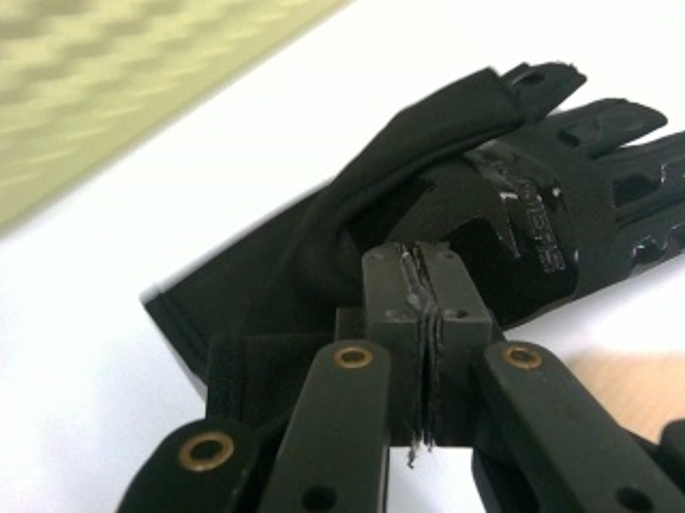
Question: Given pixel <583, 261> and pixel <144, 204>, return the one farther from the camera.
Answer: Pixel <144, 204>

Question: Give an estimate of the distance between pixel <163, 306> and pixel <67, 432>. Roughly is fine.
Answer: 2 inches

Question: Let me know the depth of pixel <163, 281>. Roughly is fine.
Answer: 7 inches

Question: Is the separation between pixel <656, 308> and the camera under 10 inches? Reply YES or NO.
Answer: YES

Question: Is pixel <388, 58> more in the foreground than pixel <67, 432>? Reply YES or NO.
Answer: NO

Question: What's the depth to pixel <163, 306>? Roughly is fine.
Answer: 6 inches

